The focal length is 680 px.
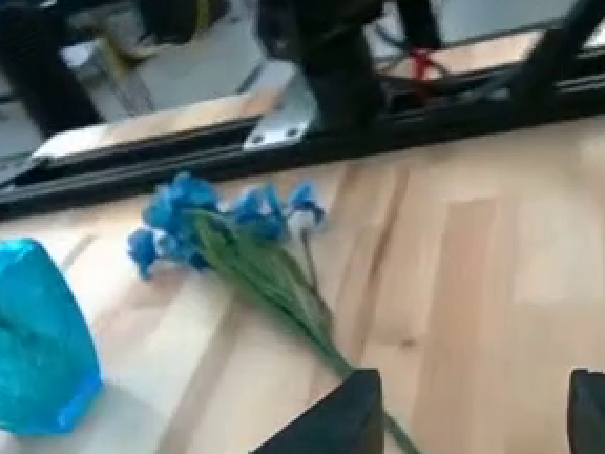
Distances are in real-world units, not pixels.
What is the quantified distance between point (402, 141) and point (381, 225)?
9.8 centimetres

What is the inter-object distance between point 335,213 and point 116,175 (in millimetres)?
236

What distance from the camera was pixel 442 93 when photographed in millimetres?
518

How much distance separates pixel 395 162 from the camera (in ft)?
1.629

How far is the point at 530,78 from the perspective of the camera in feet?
1.496

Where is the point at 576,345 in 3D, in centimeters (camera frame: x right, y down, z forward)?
(12.5, 5.4, 29.4)

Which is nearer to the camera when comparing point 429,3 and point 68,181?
point 68,181

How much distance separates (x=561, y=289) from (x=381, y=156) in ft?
0.706

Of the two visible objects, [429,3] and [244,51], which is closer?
[429,3]

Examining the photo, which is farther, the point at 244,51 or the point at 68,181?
the point at 244,51

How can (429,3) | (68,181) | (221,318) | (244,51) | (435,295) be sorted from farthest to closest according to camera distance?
(244,51) > (429,3) > (68,181) > (221,318) > (435,295)

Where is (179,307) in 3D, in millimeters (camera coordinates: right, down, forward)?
(-75, 52, 442)

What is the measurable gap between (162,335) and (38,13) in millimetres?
676

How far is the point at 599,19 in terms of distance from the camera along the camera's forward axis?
1.372 feet

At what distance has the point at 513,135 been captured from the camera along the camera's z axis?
0.468 metres

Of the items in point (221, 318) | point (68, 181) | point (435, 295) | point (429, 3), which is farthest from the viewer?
point (429, 3)

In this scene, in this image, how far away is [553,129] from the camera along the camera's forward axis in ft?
1.500

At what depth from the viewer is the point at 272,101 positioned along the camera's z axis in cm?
65.2

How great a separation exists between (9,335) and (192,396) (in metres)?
0.093

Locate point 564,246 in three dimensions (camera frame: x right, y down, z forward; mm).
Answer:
(142, 10, 354)

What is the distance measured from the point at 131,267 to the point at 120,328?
6.9 centimetres

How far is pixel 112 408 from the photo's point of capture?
15.08 inches

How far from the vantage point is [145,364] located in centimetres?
40.6
